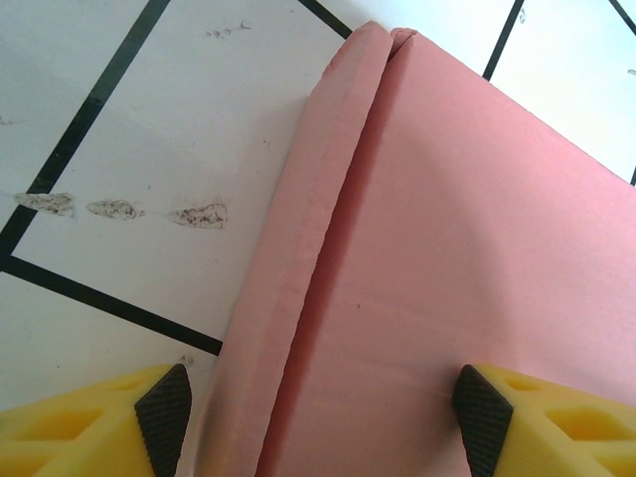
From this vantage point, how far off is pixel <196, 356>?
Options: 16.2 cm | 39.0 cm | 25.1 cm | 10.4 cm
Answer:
10.4 cm
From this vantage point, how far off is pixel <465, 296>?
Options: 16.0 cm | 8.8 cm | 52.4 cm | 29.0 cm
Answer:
8.8 cm
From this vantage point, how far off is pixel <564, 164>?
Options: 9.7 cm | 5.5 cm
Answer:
9.7 cm
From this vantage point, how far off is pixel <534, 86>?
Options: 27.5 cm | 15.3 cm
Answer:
15.3 cm
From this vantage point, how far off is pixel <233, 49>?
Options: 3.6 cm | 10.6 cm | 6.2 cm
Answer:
10.6 cm
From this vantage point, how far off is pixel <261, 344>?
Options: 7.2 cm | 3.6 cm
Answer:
7.2 cm
